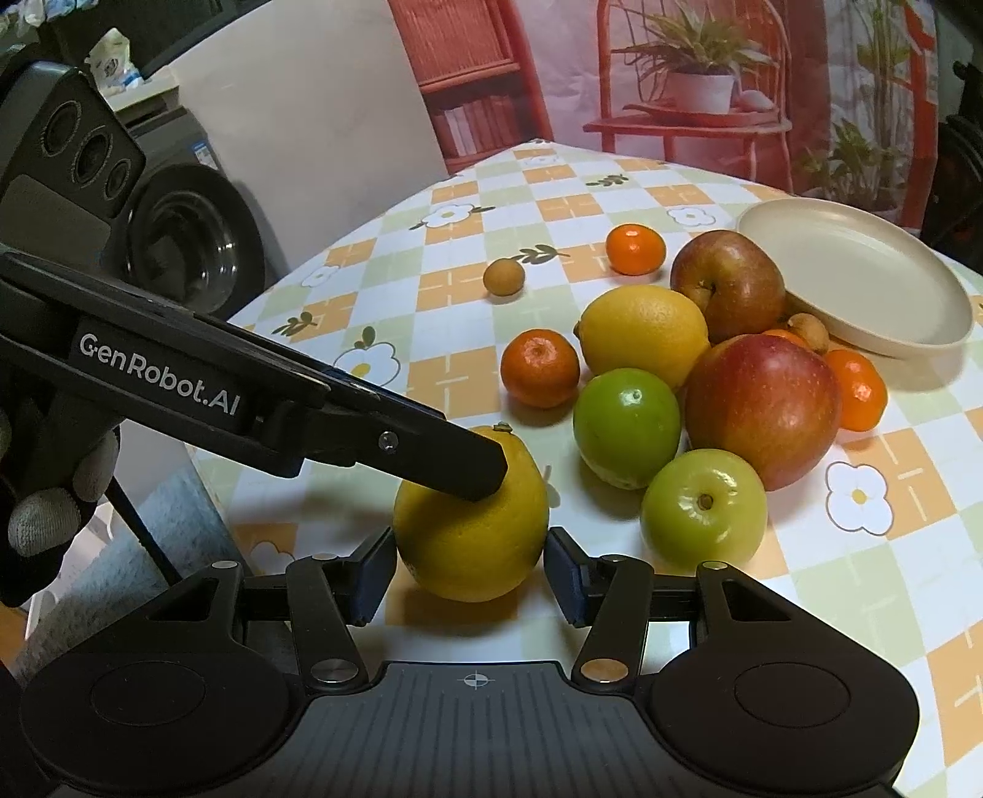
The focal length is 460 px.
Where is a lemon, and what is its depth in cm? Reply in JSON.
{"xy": [462, 550], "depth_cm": 12.5}
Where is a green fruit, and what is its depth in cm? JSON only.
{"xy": [626, 414], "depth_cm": 17.5}
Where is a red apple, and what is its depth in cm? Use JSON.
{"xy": [762, 400], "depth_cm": 14.6}
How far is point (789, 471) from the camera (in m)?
0.145
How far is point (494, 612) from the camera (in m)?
0.175
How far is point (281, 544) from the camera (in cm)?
23.1
